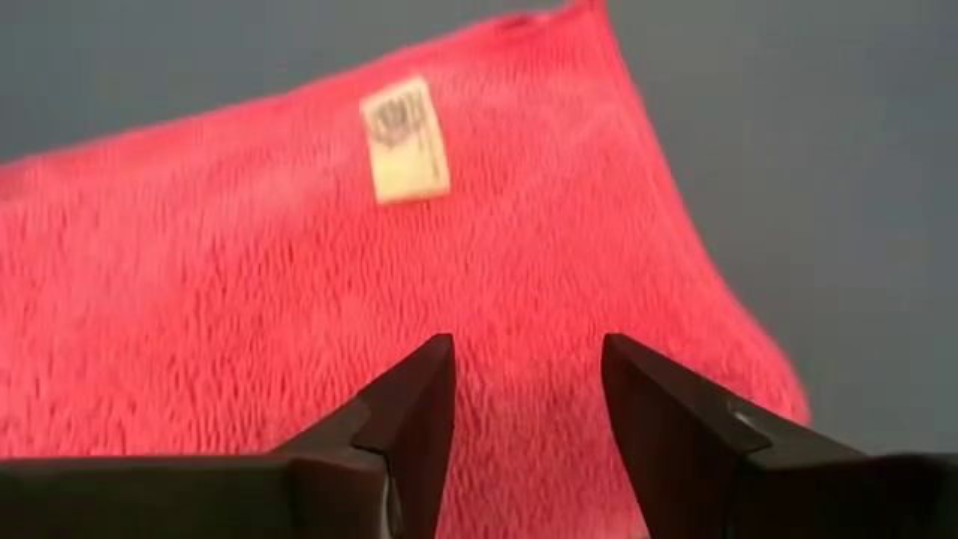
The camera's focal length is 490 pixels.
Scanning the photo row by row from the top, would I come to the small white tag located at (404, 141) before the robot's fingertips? yes
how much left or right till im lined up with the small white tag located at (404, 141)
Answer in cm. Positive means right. -3.4
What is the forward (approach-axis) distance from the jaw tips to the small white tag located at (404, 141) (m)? 0.054
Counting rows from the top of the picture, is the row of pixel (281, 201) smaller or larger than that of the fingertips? smaller
